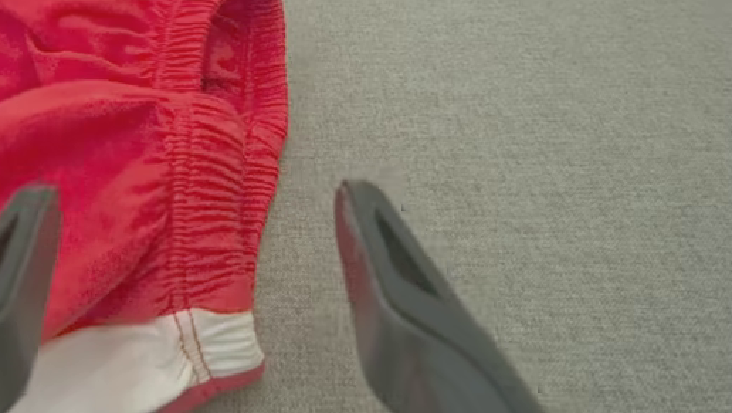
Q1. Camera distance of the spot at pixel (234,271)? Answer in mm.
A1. 159 millimeters

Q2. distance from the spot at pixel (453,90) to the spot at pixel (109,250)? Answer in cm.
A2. 17.9 centimeters

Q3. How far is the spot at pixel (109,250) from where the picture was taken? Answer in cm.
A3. 14.3 centimeters

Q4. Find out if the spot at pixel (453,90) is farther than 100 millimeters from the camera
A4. yes

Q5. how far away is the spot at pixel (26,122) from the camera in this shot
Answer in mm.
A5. 148 millimeters

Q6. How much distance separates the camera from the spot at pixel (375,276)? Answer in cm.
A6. 9.3 centimeters

